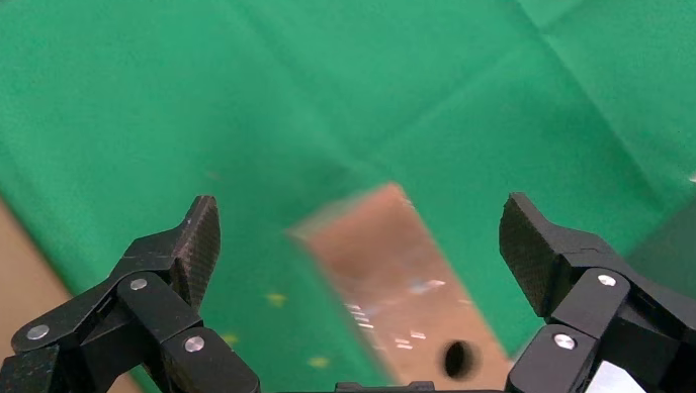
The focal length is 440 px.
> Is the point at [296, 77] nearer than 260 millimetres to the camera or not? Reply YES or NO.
NO
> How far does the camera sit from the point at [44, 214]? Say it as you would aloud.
three hundred thirty-three millimetres
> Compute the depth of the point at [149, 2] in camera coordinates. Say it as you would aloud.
three hundred fifty-one millimetres
